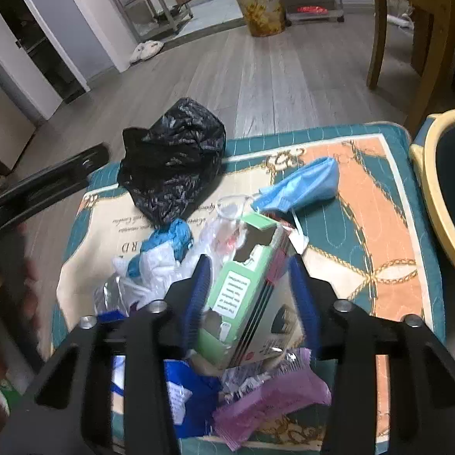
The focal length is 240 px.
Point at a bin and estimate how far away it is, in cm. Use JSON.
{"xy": [261, 6], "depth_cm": 86.9}
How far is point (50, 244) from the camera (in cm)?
69.4
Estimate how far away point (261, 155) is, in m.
0.295
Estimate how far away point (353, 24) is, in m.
0.949
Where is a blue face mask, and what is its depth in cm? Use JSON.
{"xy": [312, 182], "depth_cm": 21.0}
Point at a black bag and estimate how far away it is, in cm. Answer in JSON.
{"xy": [172, 159], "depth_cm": 26.2}
